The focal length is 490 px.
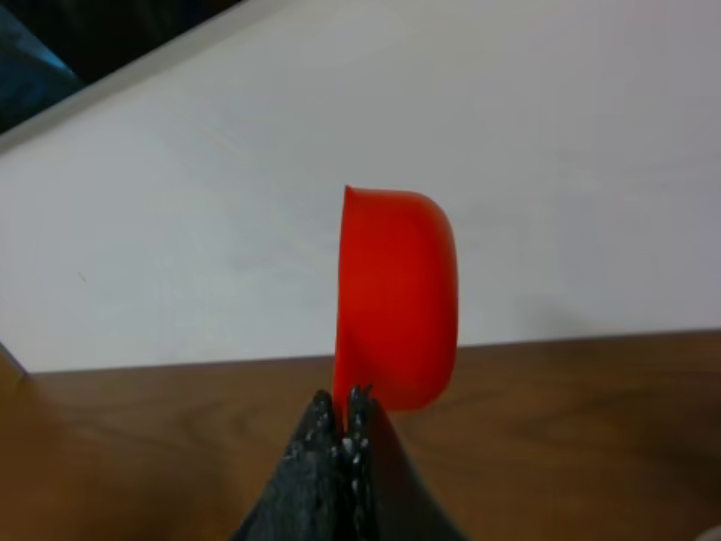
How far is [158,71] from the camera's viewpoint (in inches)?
17.93

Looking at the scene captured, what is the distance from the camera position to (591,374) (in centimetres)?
43.1

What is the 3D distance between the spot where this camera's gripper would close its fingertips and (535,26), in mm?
346

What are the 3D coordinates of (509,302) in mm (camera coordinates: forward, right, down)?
(475, 142, 31)

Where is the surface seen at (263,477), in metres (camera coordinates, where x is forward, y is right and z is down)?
(0.465, -0.094, 0.200)

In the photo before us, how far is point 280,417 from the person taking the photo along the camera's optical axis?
1.742ft

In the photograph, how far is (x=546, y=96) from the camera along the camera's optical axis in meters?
0.367

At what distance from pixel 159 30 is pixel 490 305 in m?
0.539

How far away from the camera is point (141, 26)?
0.623 metres

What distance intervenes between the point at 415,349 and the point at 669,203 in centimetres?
36.4

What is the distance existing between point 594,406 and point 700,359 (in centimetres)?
9.3

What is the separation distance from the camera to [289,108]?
1.411 ft

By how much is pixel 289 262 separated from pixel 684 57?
14.83 inches

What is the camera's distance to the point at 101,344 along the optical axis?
29.65 inches

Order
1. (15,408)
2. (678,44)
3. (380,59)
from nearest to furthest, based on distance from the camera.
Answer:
1. (678,44)
2. (380,59)
3. (15,408)

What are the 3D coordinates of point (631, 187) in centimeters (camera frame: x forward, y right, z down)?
(38.5, 20.8, -6.4)

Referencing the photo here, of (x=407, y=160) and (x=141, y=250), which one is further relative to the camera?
(x=141, y=250)

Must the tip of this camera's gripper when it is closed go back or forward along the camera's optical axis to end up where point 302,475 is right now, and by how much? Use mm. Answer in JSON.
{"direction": "back", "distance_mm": 24}

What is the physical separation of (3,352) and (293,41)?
33.81 inches

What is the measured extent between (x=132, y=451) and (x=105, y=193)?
0.314 m

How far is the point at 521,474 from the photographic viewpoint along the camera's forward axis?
0.376 m

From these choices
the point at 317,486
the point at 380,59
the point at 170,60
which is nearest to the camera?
the point at 317,486

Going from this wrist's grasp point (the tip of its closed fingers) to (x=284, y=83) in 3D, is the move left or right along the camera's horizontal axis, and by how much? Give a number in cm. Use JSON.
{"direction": "left", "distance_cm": 6.0}

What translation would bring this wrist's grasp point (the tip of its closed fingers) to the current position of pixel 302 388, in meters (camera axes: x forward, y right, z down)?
(0.463, -0.061, 0.101)

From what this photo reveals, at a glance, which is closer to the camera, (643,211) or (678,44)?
(678,44)

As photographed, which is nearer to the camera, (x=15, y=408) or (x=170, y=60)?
(x=170, y=60)

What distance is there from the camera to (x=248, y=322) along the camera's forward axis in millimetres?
607
